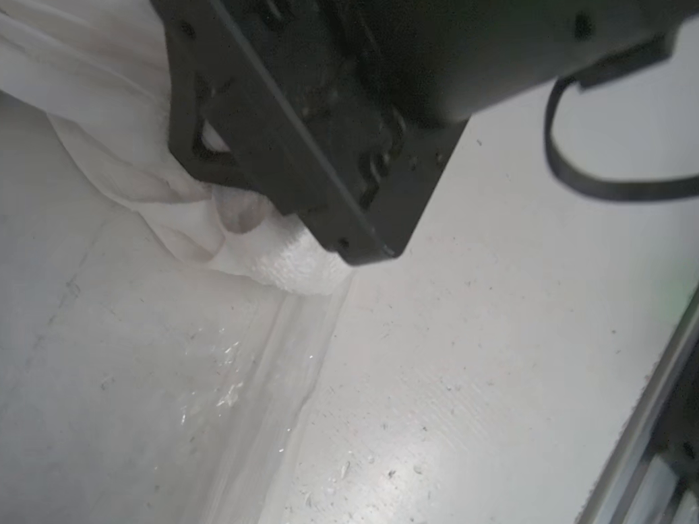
farthest of the spot at pixel column 513, row 83 and the vacuum bag near column 71, row 403: The vacuum bag near column 71, row 403.
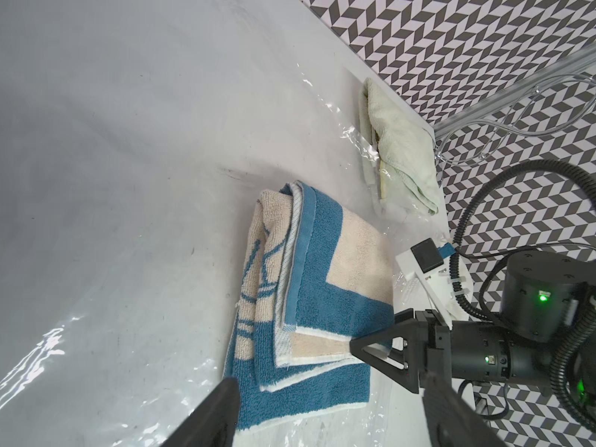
farthest of the spot at pixel column 505, row 323 and the vacuum bag near column 18, row 367: The spot at pixel column 505, row 323.
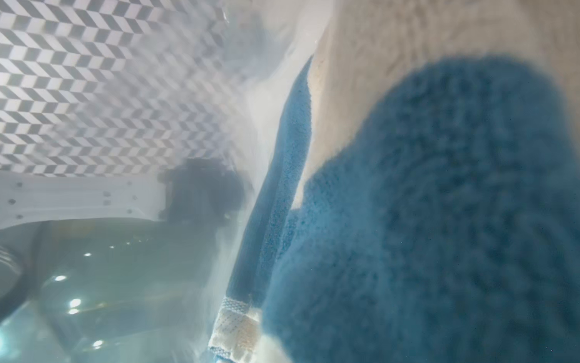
farthest of the spot at pixel column 128, row 4 and the spot at pixel column 17, row 215: The spot at pixel column 128, row 4.
